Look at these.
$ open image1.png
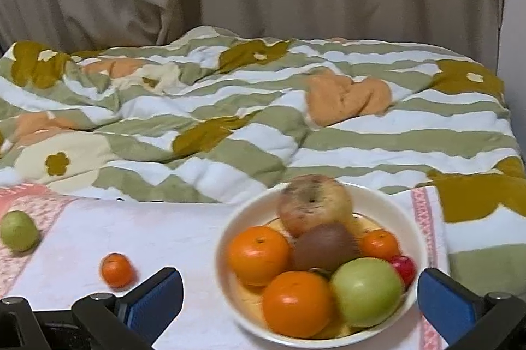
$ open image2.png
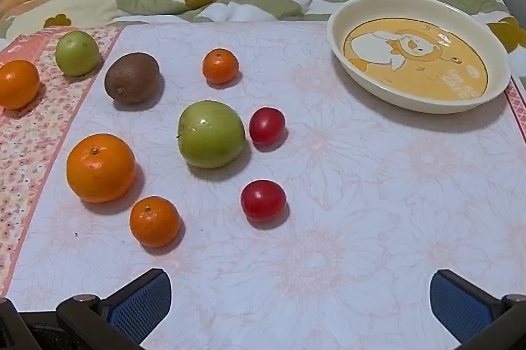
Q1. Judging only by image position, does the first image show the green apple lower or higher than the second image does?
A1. lower

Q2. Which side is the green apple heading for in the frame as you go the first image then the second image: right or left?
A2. left

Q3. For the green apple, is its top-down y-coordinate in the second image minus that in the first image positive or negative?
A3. negative

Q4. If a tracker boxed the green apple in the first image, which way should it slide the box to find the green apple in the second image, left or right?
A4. left

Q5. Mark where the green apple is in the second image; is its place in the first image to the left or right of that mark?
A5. right

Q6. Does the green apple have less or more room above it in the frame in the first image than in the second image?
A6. more

